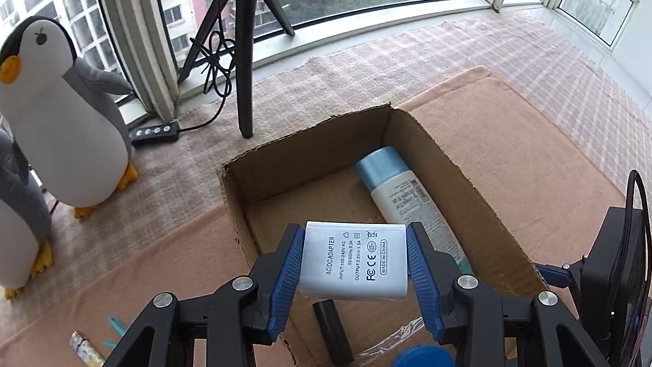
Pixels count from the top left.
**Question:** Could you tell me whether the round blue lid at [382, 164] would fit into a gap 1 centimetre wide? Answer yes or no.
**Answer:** no

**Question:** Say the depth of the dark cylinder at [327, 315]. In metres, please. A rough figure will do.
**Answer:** The depth is 0.16 metres.

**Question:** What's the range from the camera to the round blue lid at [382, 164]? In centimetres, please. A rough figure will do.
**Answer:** I'd say 22 centimetres.

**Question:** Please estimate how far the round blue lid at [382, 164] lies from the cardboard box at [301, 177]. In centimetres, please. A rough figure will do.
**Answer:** Estimated: 7 centimetres.

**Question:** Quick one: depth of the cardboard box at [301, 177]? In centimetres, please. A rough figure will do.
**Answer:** Approximately 23 centimetres.

